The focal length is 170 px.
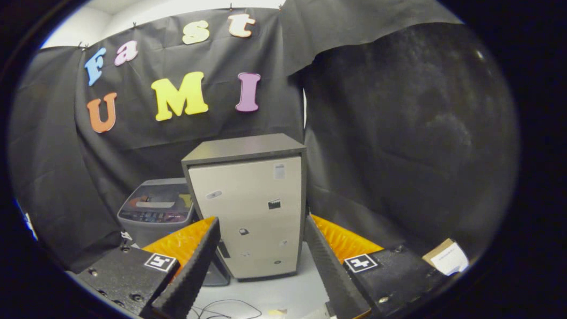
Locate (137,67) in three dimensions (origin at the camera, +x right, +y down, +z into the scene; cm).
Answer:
(-97.0, -70.6, 66.6)

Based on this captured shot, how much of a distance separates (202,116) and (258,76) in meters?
0.481

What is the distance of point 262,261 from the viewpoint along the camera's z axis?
27.56 inches

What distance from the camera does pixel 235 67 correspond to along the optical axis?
94.1 centimetres

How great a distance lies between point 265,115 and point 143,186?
36.49 inches

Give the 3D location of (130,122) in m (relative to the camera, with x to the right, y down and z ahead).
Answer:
(-1.032, -0.276, 0.802)

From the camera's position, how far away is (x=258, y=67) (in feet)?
3.250

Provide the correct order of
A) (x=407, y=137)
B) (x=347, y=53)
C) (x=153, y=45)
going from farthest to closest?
(x=153, y=45), (x=347, y=53), (x=407, y=137)

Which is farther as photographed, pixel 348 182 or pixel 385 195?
pixel 348 182

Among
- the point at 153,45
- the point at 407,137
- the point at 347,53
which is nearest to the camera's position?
the point at 407,137

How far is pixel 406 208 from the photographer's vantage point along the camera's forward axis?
1.603ft

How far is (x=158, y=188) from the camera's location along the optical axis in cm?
71.2

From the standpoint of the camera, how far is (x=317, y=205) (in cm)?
117.4

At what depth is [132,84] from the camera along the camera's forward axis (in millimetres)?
706

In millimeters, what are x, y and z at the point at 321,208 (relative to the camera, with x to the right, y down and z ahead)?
(267, 381, 1125)

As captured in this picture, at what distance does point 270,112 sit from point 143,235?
3.607ft

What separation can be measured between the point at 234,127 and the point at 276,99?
0.352 metres

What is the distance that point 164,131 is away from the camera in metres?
0.926

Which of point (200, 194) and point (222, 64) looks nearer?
point (200, 194)

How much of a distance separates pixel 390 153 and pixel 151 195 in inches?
41.70

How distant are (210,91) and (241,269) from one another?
47.42 inches

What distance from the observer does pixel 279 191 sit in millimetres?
566
